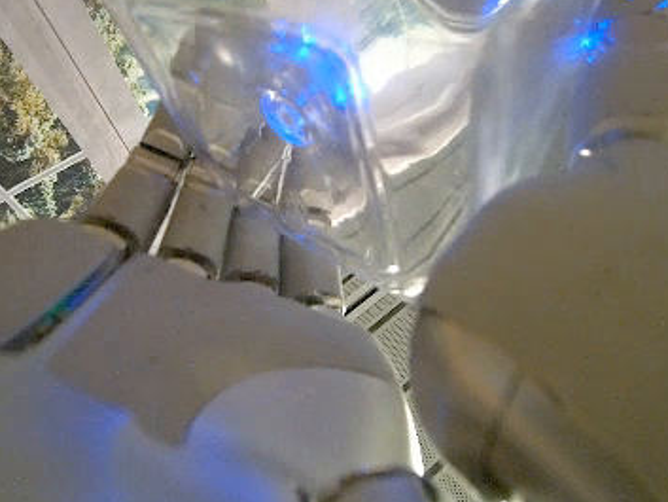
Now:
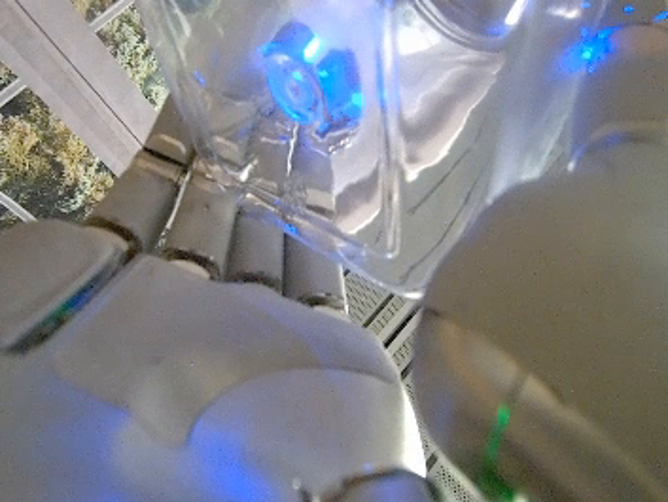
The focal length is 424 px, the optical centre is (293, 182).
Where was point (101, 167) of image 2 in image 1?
[57, 124]
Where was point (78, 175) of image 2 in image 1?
[31, 127]
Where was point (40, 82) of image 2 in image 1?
[8, 26]
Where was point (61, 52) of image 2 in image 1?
[36, 1]
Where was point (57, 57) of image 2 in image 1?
[31, 6]
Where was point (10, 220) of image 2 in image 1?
out of view
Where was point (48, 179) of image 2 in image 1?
out of view
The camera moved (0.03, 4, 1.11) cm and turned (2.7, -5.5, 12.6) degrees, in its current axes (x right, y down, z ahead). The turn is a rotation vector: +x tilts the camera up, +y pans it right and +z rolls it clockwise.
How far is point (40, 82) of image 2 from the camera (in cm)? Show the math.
Match in image 1: (8, 26)
Lens distortion: small, but non-square pixels can throw off triangulation
Depth ≈ 51.3 cm
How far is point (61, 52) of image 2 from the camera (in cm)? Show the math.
Match in image 1: (36, 1)
Lens distortion: small, but non-square pixels can throw off triangulation
Depth ≈ 51.4 cm
